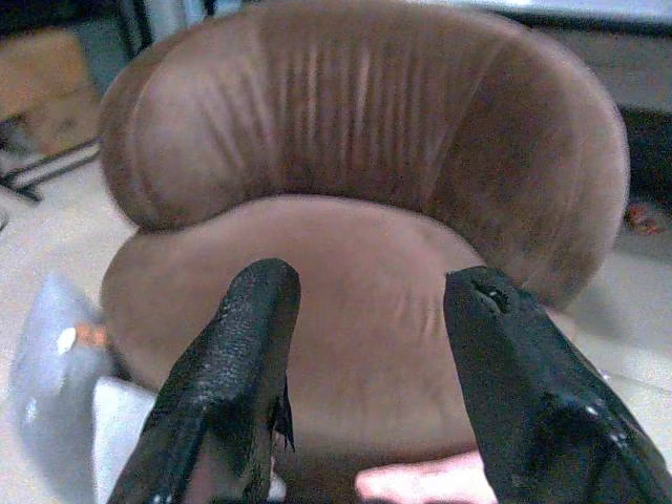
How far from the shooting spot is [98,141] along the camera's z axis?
71.2cm

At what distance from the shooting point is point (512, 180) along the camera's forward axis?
2.166 ft

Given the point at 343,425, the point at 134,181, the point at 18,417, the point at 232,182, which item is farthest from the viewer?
the point at 232,182

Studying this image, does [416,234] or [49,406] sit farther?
[416,234]

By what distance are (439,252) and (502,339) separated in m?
0.697

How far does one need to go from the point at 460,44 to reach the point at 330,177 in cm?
34.0

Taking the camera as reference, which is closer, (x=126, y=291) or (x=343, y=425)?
(x=343, y=425)

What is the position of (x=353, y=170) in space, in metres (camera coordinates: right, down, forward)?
(0.027, -0.164, 0.858)

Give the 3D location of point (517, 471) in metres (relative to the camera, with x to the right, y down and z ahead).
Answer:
(0.028, 0.035, 0.068)

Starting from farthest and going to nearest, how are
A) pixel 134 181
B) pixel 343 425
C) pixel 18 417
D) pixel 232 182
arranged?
1. pixel 232 182
2. pixel 134 181
3. pixel 18 417
4. pixel 343 425

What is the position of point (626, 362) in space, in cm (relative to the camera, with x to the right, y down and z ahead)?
(69.5, 26.8, 103.3)

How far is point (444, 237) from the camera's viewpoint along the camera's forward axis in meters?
0.800

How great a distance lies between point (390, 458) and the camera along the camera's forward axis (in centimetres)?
51.6

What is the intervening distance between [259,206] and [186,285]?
270mm

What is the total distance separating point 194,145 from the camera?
768 millimetres

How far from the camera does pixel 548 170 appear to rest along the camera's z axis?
61.1cm

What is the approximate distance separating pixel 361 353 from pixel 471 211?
34.4 centimetres

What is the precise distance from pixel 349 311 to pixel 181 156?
0.414 m

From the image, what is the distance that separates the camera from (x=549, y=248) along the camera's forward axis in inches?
24.41

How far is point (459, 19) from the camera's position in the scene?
0.762 meters

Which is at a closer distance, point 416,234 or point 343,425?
point 343,425

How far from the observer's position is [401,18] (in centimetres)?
78.4

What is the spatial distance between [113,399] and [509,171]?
0.650 metres
